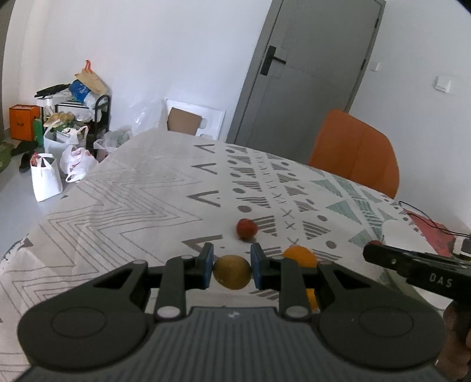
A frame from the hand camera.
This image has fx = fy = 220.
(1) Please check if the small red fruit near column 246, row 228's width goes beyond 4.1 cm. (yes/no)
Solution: no
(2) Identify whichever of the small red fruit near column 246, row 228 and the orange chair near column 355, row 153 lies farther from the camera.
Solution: orange chair
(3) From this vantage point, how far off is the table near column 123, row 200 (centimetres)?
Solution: 23.1
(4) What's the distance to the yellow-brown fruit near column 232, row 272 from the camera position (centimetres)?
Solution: 12.5
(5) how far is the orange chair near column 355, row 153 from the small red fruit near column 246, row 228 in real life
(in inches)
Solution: 28.5
